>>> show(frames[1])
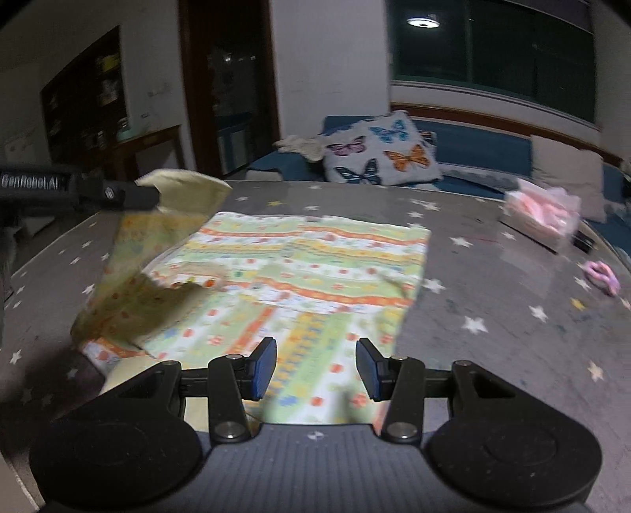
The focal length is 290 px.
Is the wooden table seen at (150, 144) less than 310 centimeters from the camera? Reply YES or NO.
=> YES
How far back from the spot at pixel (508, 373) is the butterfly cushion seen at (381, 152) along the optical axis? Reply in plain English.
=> The butterfly cushion seen at (381, 152) sits deeper in the scene than the spot at pixel (508, 373), by 123 centimeters.
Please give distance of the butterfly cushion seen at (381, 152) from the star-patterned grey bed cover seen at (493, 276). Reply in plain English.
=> A string stretched from the butterfly cushion seen at (381, 152) to the star-patterned grey bed cover seen at (493, 276) would measure 130 centimeters.
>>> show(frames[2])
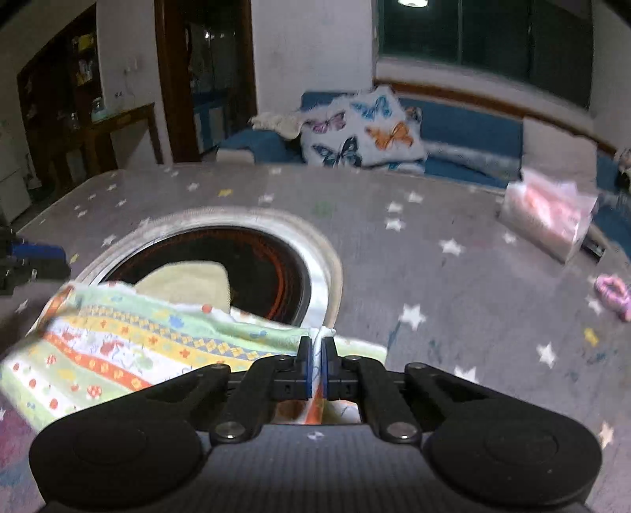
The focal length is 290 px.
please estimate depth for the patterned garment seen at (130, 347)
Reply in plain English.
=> The distance from the camera to the patterned garment seen at (130, 347) comes out to 17 centimeters.
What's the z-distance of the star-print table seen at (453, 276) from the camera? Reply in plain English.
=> In this image, the depth of the star-print table seen at (453, 276) is roughly 26 centimeters.
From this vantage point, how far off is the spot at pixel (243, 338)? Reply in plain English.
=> Looking through the camera, the spot at pixel (243, 338) is about 19 centimeters away.
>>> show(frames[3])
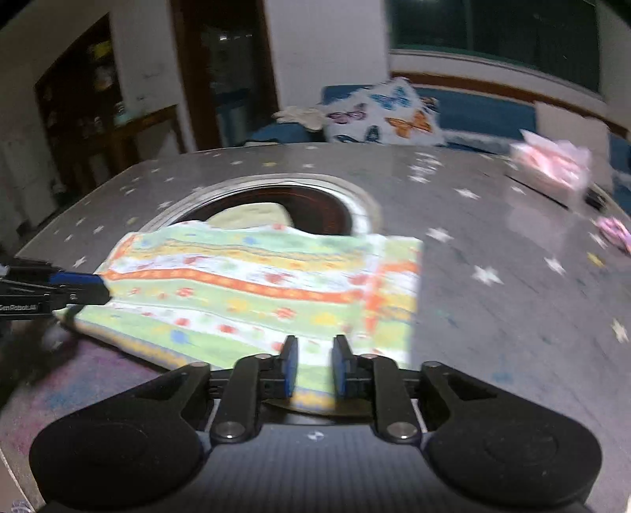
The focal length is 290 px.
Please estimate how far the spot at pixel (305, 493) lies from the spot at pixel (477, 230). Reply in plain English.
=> Taking depth into account, the spot at pixel (305, 493) and the spot at pixel (477, 230) are 29 centimeters apart.
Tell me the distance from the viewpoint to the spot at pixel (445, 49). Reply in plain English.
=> The distance between the lens and the spot at pixel (445, 49) is 170 centimeters.
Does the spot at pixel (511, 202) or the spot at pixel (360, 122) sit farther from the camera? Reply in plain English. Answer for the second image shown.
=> As for the spot at pixel (511, 202) and the spot at pixel (360, 122), the farther away is the spot at pixel (360, 122).
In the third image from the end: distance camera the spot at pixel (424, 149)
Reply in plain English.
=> From where the picture was taken, the spot at pixel (424, 149) is about 143 centimeters away.
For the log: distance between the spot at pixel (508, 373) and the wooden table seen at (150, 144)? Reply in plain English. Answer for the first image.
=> The estimated distance from the wooden table seen at (150, 144) to the spot at pixel (508, 373) is 253 centimeters.
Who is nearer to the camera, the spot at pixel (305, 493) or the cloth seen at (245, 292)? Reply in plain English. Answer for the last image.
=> Out of the spot at pixel (305, 493) and the cloth seen at (245, 292), closest to the camera is the spot at pixel (305, 493).
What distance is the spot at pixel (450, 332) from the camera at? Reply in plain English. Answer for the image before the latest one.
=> The spot at pixel (450, 332) is at a depth of 21 centimeters.
